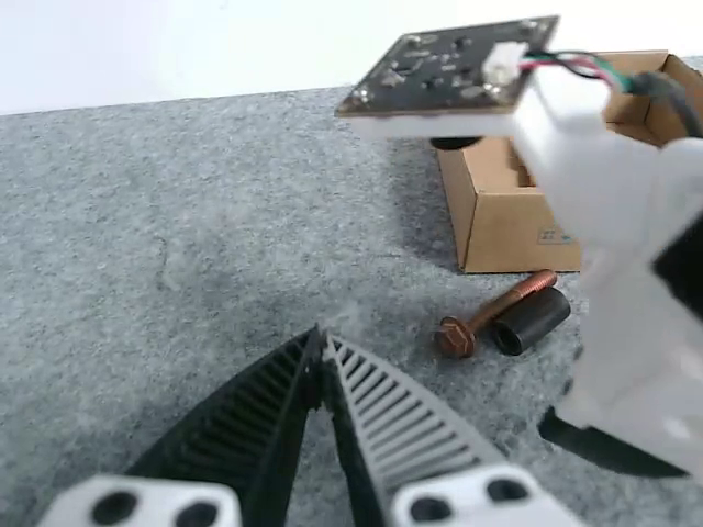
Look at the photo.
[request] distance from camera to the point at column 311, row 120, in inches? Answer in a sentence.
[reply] Seen from the camera, the point at column 311, row 120 lies at a depth of 15.1 in.
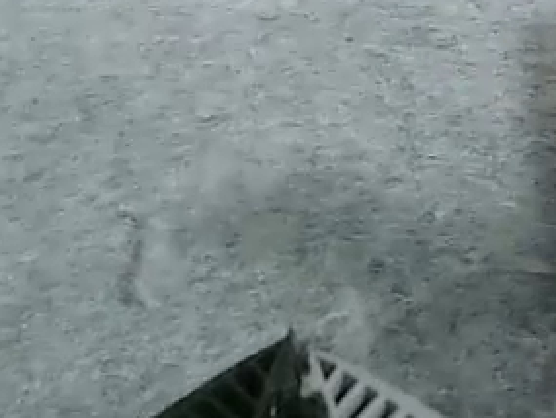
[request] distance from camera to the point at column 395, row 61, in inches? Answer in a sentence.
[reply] Seen from the camera, the point at column 395, row 61 lies at a depth of 14.6 in.
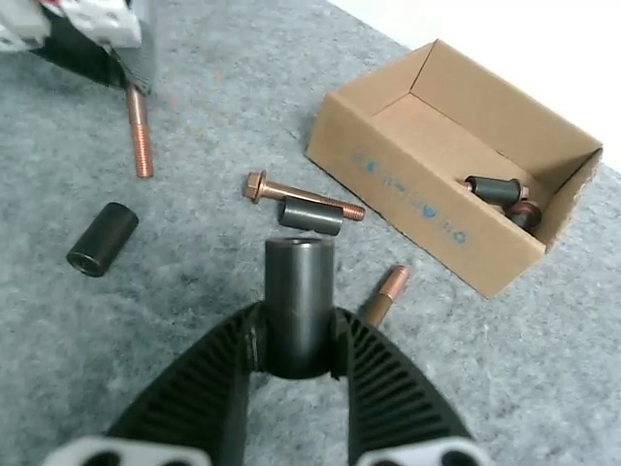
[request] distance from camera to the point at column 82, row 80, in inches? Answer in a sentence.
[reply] Seen from the camera, the point at column 82, row 80 lies at a depth of 11.3 in.
